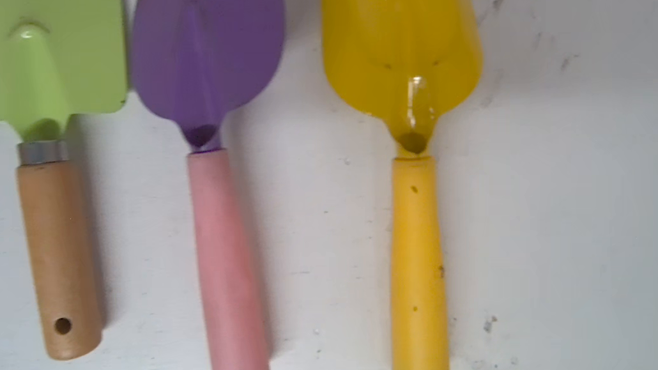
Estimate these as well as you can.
Which way should the purple shovel be pushed to move it toward the middle of the photo, left or right?
a. right
b. left
a
If the image is rotated 180 degrees, which side of the purple shovel does the wooden handle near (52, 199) end up on: right or left?
a. right
b. left
a
Which side of the image is free of the wooden handle, left or right?
a. left
b. right
b
